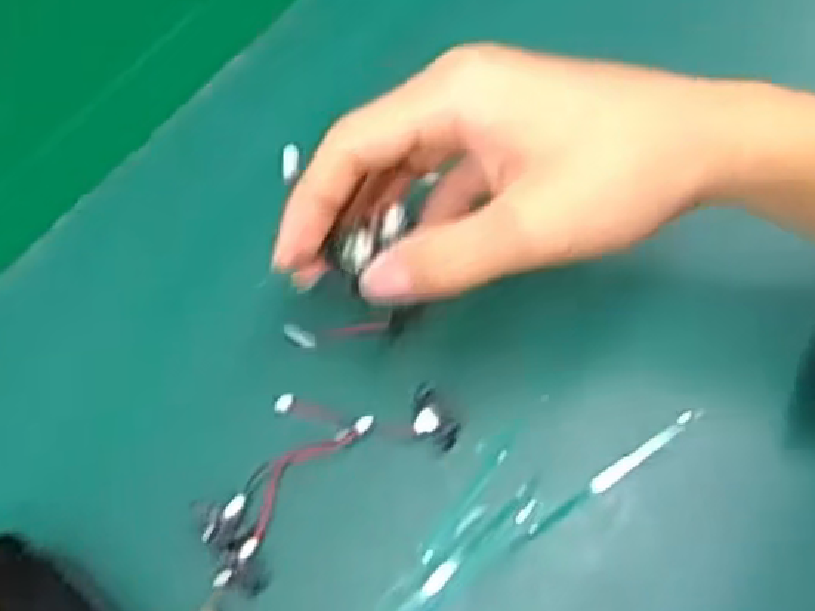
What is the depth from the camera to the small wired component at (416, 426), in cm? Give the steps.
Opposite edges: (277, 416), (456, 418)
Actual size across the line of sight ≈ 6.6 cm
Apparent size = √((456 - 277)² + (418 - 416)²) = 179 px
Focal length ≈ 1100 px
Distance from the camera = focal length · actual size / apparent size = 1100 · 6.6 / 179 = 40.6 cm
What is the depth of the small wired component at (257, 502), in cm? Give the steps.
Opposite edges: (359, 415), (232, 593)
Actual size across the line of sight ≈ 7.8 cm
Apparent size = √((359 - 232)² + (593 - 415)²) = 219 px
Distance from the camera = focal length · actual size / apparent size = 1100 · 7.8 / 219 = 39.2 cm
